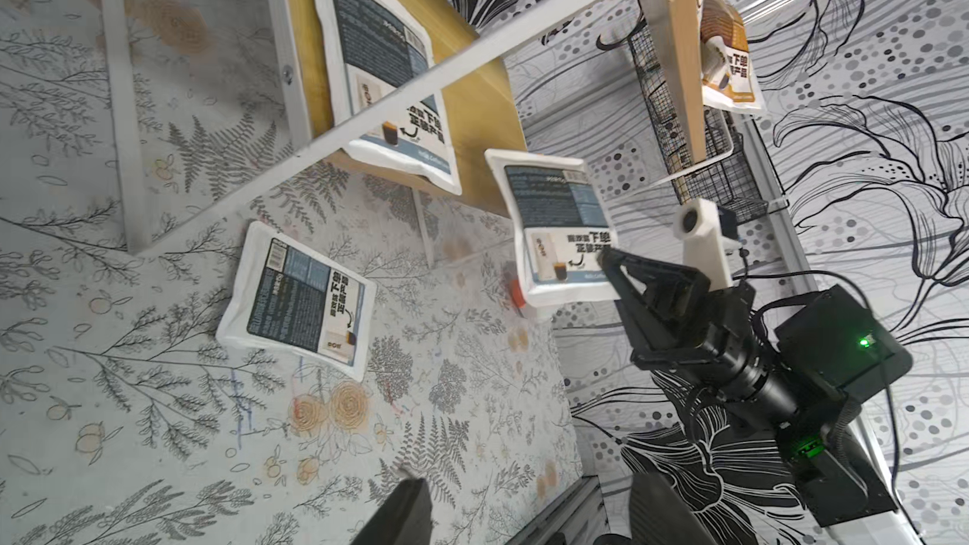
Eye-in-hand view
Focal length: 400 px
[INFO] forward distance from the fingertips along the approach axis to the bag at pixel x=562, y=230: 8.6 inches.
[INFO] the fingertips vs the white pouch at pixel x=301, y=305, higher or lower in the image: Lower.
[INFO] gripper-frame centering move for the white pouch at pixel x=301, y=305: Left 7.2 inches / down 3.3 inches.
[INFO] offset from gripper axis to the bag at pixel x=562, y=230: Right 1.2 inches / down 1.0 inches.
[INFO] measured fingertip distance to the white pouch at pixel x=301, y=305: 11.6 inches.
